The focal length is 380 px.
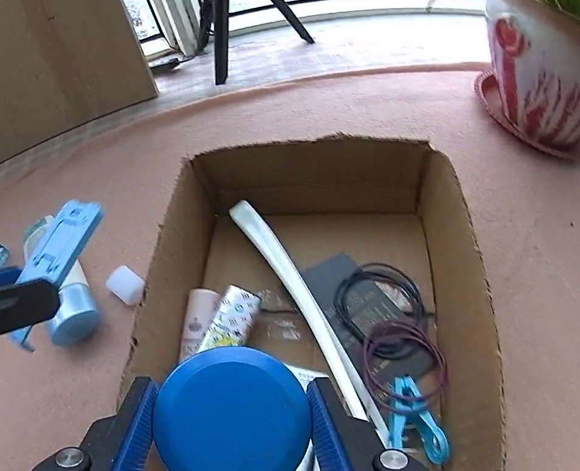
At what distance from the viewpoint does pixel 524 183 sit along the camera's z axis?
0.273m

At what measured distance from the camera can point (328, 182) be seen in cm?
25.4

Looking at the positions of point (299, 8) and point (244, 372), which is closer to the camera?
point (244, 372)

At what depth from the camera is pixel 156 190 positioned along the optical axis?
0.332m

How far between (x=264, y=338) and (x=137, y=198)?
19.2 cm

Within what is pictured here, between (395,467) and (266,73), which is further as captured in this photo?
(266,73)

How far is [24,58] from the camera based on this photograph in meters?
0.365

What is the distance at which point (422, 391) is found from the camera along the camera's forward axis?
0.622ft

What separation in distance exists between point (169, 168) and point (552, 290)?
0.342m

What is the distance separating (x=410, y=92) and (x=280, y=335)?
285 millimetres

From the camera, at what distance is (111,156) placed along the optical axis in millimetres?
385

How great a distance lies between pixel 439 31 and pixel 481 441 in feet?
1.667

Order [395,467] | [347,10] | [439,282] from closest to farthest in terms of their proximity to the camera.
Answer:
1. [395,467]
2. [439,282]
3. [347,10]

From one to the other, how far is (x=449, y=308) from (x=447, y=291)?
1.1cm

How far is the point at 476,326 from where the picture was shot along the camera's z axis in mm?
180

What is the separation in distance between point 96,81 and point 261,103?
0.743ft

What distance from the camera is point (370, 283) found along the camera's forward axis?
231mm

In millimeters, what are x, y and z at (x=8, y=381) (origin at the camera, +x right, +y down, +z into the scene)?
(-234, 118, 234)

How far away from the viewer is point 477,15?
18.97 inches

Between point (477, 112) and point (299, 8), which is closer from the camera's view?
point (477, 112)

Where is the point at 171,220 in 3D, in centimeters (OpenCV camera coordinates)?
(-6.9, -1.0, 21.5)

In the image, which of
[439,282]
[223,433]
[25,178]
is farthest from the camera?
[25,178]

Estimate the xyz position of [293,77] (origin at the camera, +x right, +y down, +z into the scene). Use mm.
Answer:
(9, -185, 415)
